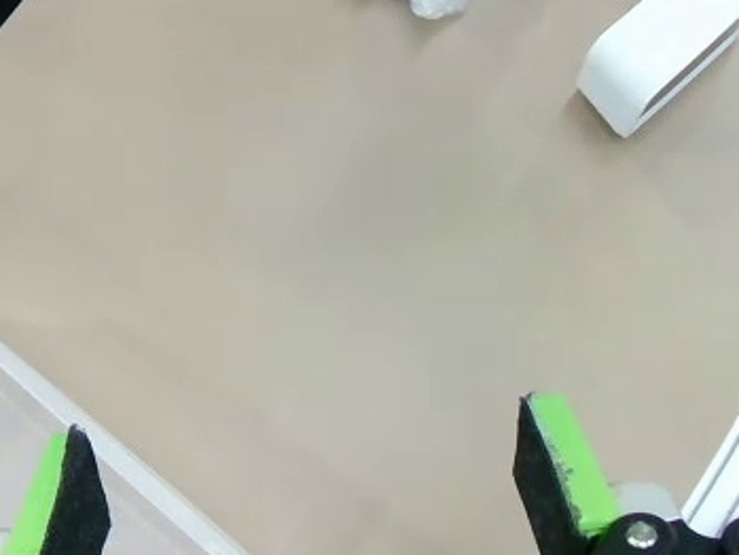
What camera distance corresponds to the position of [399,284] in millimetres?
475

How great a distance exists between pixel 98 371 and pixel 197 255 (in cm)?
10.1

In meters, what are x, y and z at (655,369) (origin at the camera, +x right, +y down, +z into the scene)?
(0.179, 0.059, 0.456)

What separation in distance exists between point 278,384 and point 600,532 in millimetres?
377

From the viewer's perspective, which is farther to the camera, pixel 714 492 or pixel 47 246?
pixel 714 492

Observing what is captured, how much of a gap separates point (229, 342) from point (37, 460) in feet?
0.514

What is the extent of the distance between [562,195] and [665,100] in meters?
0.098

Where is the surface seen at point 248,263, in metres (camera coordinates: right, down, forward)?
(-0.076, -0.009, 0.483)

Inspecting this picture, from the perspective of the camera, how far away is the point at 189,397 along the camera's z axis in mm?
469

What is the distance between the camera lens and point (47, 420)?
0.473 m

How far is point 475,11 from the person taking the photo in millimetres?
507

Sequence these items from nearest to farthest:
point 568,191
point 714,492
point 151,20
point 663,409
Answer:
point 663,409 < point 568,191 < point 151,20 < point 714,492

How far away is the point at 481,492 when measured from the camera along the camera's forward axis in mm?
449

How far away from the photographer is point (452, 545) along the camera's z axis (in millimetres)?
444

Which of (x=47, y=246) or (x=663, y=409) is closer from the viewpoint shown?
(x=663, y=409)

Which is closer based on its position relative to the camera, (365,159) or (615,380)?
(615,380)

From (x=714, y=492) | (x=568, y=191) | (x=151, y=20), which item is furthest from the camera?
(x=714, y=492)

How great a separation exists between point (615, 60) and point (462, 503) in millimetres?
275

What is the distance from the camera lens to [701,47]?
1.373ft

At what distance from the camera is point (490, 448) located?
0.453 metres

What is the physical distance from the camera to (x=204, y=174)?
49.6cm

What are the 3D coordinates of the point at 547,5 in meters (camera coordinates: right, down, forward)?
(0.129, -0.187, 0.505)

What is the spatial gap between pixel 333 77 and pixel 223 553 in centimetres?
31.2
